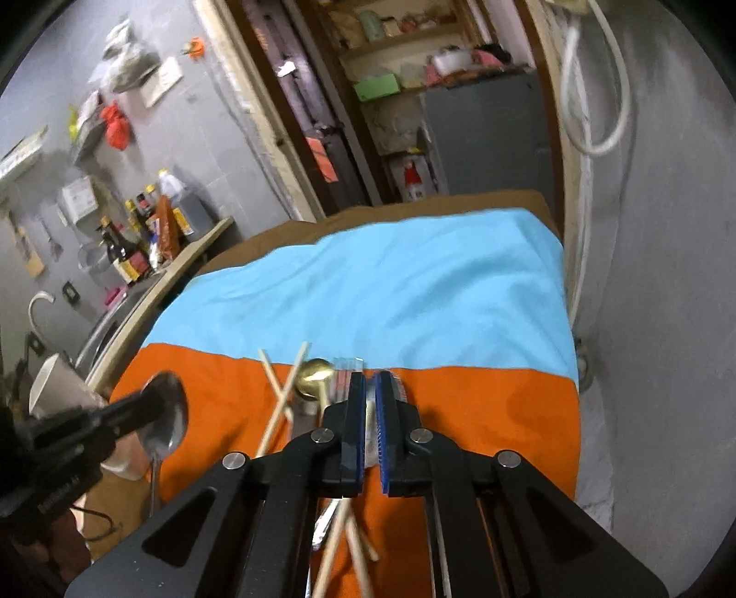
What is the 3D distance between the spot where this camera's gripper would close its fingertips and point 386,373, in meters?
0.014

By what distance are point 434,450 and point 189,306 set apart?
37.0 centimetres

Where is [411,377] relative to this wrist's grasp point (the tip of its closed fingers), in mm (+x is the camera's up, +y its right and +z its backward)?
(-8, 28, -42)

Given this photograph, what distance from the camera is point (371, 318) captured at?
0.209 m

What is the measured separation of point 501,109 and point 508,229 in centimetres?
83.3

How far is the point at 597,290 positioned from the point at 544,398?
79.7cm

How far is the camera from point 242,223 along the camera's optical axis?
30.34 inches

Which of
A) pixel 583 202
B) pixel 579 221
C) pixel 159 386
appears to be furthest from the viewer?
pixel 579 221

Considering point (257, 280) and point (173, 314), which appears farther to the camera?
point (173, 314)

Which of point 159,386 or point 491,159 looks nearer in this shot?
point 159,386

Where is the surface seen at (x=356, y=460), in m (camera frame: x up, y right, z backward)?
(-0.043, -0.003, -0.071)

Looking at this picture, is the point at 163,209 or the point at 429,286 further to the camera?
the point at 163,209

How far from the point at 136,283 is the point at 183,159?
453 millimetres

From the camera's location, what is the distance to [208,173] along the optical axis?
660 mm

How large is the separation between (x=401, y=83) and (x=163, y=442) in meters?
1.938

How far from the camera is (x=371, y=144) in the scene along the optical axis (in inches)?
64.81

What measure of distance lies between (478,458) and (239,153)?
79.0cm

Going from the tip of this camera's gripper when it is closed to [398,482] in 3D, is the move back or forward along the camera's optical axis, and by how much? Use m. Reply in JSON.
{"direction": "back", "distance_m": 0.065}

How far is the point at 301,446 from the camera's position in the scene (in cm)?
7.4

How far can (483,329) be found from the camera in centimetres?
17.5

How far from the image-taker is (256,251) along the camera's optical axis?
36.9cm

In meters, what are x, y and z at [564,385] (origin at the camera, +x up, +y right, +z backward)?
(-0.050, 0.126, -0.141)

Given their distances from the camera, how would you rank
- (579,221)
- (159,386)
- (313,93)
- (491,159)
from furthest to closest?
(313,93), (491,159), (579,221), (159,386)

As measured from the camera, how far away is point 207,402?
0.699ft

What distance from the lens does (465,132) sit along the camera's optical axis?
77.1 cm

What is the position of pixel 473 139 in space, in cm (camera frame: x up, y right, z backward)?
(56.4, 36.3, -78.2)

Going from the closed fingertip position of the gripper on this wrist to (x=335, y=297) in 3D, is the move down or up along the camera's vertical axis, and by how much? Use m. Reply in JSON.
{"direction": "up", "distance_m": 0.045}
